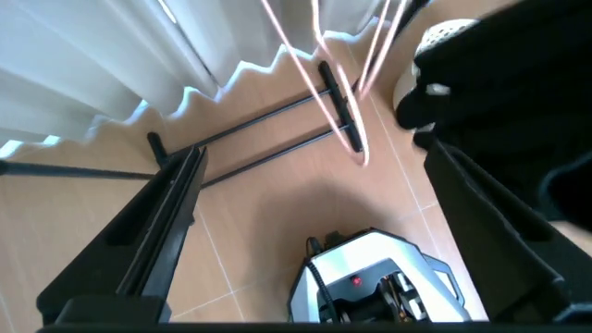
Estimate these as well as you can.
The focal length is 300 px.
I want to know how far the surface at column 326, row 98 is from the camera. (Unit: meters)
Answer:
1.272 m
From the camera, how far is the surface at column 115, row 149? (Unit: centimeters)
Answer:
123.8 cm
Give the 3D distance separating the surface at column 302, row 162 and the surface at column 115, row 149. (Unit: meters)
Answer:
0.767 m
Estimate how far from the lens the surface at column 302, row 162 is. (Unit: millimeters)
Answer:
1253 mm
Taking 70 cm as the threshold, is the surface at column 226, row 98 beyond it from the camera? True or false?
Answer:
true
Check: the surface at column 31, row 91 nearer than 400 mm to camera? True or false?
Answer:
false
